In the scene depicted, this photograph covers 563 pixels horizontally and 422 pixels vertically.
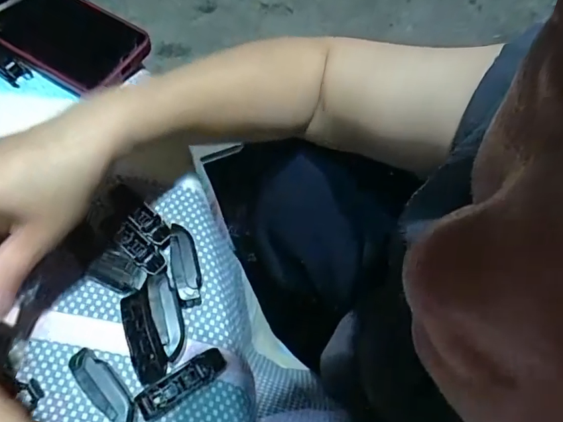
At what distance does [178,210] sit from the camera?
0.330 m

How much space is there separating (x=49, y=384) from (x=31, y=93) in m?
0.230

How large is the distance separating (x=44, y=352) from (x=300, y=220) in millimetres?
246

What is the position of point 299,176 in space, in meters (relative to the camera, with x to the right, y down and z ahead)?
(0.016, -0.031, 0.411)

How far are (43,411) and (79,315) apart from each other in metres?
0.059

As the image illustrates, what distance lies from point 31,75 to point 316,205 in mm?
267

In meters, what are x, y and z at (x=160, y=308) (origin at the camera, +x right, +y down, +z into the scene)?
(-0.076, 0.061, 0.283)

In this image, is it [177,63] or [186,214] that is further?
[177,63]

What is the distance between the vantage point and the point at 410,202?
0.319 meters

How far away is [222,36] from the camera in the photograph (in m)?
1.524

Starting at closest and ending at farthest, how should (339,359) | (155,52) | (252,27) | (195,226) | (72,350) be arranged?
(72,350), (195,226), (339,359), (155,52), (252,27)

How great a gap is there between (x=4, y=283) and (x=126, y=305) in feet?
0.240

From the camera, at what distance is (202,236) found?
0.323 meters

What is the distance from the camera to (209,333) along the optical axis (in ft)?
0.964

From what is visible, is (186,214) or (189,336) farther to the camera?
(186,214)

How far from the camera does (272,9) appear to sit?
5.263 feet

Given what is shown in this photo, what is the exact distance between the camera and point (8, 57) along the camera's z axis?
36.2 centimetres

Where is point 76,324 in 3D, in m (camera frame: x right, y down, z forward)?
(-0.134, 0.074, 0.292)

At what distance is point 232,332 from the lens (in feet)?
0.988

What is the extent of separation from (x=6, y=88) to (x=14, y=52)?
30 millimetres

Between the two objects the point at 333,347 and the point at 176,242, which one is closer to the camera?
the point at 176,242

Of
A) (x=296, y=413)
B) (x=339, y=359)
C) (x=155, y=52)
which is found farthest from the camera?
(x=155, y=52)

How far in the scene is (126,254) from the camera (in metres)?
0.302
